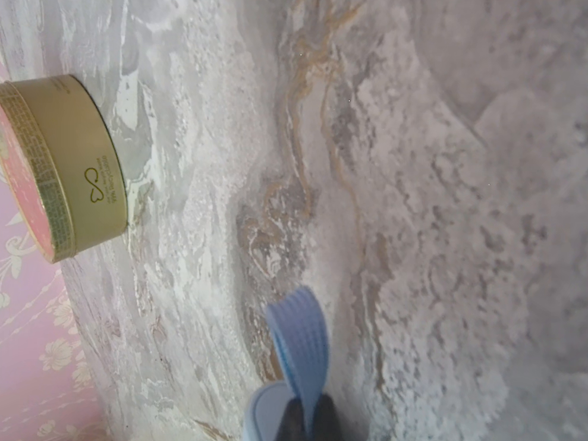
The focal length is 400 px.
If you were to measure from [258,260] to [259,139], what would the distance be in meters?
0.04

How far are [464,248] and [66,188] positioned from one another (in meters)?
0.19

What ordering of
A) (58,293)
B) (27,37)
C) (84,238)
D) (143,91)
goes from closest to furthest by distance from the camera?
(143,91)
(84,238)
(27,37)
(58,293)

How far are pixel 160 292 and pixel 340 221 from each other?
0.16 m

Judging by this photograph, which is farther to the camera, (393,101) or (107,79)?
(107,79)

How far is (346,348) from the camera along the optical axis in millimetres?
128

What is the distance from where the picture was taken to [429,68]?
7.7 cm

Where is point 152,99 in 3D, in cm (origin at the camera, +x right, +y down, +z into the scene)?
(-6.0, -4.8, 16.8)

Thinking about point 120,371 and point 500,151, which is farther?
point 120,371

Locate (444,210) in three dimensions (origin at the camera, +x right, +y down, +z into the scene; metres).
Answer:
(0.033, -0.002, 0.086)

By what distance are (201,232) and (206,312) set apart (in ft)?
0.15

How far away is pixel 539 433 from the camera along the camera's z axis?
0.09m

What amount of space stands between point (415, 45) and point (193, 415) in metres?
0.26

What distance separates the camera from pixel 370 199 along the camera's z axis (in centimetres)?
10.0

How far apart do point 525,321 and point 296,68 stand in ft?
0.25

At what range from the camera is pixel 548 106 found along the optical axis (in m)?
0.07

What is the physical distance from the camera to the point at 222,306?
0.609ft

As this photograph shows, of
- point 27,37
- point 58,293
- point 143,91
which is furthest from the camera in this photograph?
point 58,293

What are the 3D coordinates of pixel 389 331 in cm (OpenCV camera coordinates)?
(2.7, 2.8, 11.2)

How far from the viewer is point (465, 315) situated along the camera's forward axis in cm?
9.2

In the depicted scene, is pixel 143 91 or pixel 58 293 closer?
pixel 143 91

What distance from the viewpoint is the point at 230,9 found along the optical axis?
0.11 m

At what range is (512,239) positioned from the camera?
78 mm
